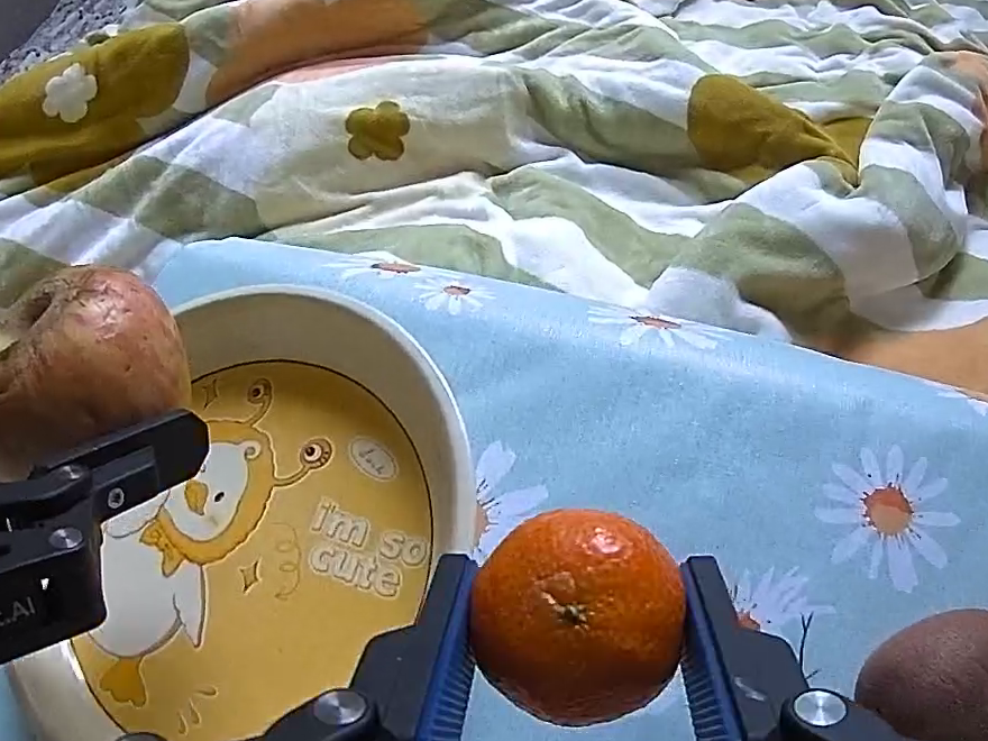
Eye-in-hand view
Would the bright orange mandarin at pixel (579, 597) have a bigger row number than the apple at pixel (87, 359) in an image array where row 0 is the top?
yes
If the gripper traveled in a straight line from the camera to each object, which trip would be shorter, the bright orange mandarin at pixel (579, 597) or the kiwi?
the bright orange mandarin
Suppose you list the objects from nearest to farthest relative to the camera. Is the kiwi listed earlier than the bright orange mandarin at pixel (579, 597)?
no
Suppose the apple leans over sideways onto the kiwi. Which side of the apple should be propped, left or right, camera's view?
right
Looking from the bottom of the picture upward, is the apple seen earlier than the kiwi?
no
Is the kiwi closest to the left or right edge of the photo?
right
